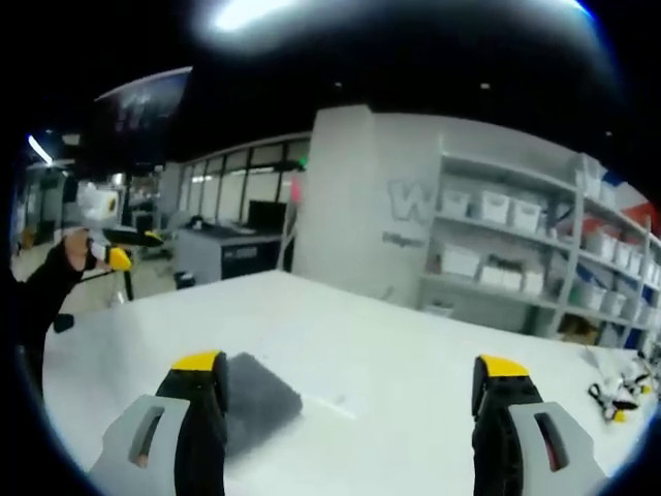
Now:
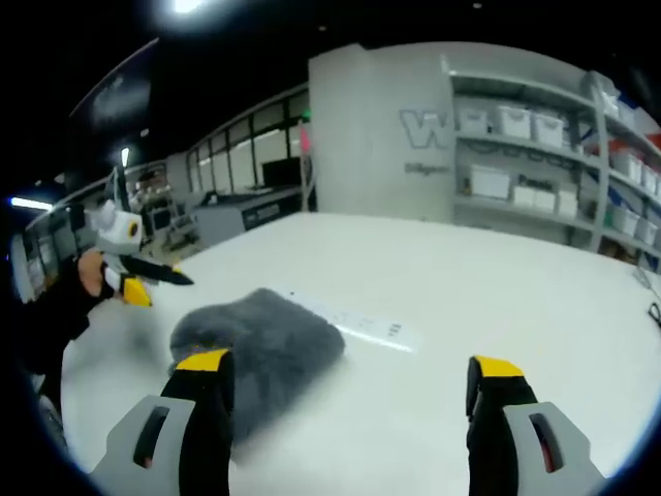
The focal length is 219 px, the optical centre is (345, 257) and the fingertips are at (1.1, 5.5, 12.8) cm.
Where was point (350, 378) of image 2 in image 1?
[302, 435]
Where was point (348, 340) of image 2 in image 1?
[303, 404]
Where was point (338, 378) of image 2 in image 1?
[291, 435]
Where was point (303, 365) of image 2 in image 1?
[265, 419]
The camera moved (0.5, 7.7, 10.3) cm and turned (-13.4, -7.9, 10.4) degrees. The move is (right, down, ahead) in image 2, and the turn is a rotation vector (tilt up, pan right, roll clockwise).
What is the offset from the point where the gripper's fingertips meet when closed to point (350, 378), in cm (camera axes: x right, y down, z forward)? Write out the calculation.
In image 1: (302, 435)
Lens distortion: too large to triangulate
Depth by eye ≈ 22.3 cm
Right of the camera ≈ 0.6 cm
Down from the camera ≈ 13.9 cm
Offset = (right, down, depth) - fingertips = (0.6, 13.9, 22.3) - (1.1, 5.5, 12.8) = (-0.5, 8.4, 9.5) cm
Would the fingertips close on that exact spot? no
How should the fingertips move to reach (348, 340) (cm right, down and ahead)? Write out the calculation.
In image 1: (303, 404)
Lens distortion: too large to triangulate
Depth by eye ≈ 28.2 cm
Right of the camera ≈ 0.4 cm
Down from the camera ≈ 11.2 cm
Offset = (right, down, depth) - fingertips = (0.4, 11.2, 28.2) - (1.1, 5.5, 12.8) = (-0.7, 5.7, 15.4) cm
Would the fingertips close on that exact spot? no
